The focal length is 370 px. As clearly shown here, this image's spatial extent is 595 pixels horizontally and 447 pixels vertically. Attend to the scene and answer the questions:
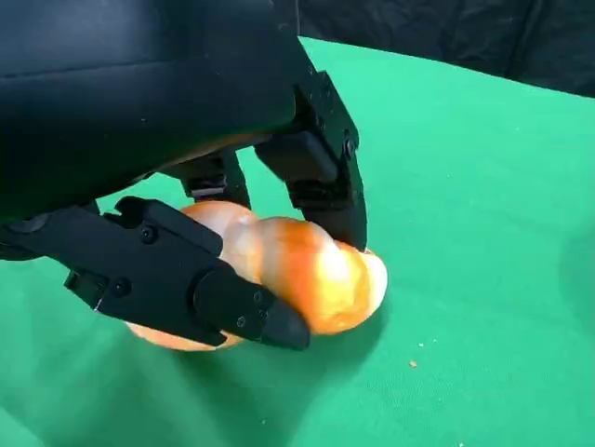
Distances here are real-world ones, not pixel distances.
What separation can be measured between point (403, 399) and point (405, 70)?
40.5cm

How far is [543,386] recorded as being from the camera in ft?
0.490

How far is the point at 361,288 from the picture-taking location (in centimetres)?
14.8

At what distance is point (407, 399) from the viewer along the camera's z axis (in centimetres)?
14.7

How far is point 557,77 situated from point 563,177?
2.321ft

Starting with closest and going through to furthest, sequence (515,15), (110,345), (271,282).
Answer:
1. (271,282)
2. (110,345)
3. (515,15)

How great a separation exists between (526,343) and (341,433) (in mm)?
94

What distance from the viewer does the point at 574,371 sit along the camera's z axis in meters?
0.154

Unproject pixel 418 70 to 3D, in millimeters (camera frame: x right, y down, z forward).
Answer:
(142, -190, 445)

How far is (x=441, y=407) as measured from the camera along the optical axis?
0.144 meters

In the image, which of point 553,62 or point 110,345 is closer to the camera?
point 110,345

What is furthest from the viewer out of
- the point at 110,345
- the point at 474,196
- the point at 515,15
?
the point at 515,15

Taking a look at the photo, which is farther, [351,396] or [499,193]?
[499,193]

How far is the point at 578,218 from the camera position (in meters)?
0.231

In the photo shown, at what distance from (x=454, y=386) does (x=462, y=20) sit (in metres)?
0.908

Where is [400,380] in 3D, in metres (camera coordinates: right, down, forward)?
(0.041, 0.065, 0.153)

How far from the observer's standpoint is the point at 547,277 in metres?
0.193

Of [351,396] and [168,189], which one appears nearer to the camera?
[351,396]

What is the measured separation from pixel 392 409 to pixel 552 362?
0.245ft

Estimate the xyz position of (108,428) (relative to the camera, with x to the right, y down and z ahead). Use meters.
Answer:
(-0.076, 0.080, 0.142)

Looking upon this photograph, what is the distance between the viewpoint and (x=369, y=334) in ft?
0.553

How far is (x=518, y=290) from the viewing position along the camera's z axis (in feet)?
0.614
